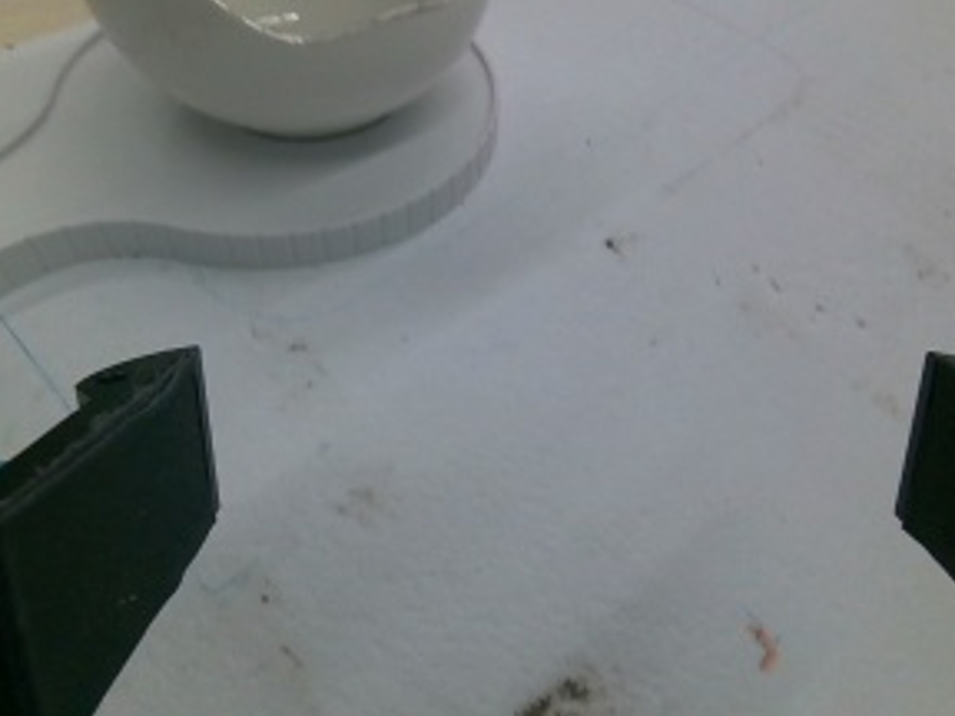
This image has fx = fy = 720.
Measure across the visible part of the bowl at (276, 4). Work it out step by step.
Physical span ≈ 11.3 cm
Opposite edges: (107, 38), (469, 38)
Span in pixels = 469 - 107 = 362 px
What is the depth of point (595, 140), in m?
0.29
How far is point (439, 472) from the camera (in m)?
0.20
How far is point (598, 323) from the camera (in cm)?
23.6
